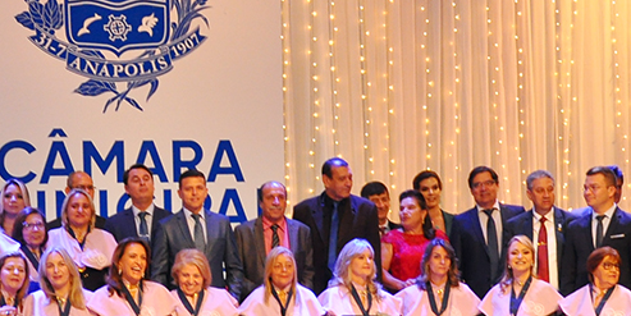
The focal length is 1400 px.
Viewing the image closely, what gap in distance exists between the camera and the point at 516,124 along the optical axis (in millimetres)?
10454

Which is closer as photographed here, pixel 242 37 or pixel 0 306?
pixel 0 306

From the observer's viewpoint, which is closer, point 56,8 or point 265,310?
point 265,310

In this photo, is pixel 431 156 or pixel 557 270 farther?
pixel 431 156

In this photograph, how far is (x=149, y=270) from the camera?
721 centimetres

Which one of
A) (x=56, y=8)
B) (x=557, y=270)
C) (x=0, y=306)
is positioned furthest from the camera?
(x=56, y=8)

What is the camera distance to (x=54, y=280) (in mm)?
6554

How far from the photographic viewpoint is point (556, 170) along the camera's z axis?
34.6 ft

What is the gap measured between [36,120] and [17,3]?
805 millimetres

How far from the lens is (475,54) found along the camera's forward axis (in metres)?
10.4

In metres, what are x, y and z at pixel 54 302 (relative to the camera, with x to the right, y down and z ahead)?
(-1.25, 0.69, 6.59)

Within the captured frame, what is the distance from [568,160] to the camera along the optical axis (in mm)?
10589

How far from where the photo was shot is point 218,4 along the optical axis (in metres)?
9.74

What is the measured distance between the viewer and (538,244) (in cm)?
790

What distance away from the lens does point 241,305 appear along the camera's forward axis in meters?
7.13

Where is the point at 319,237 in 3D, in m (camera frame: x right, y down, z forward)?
(0.02, 0.46, 8.06)

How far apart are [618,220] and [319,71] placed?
281cm

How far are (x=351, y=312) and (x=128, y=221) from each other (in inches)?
59.6

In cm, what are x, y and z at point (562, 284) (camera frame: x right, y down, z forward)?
(135, 70, 787)

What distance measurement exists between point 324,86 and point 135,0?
1501 mm

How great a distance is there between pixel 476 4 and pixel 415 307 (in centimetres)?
392

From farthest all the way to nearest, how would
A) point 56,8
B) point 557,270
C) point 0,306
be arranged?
point 56,8, point 557,270, point 0,306

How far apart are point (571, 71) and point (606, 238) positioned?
2860 millimetres
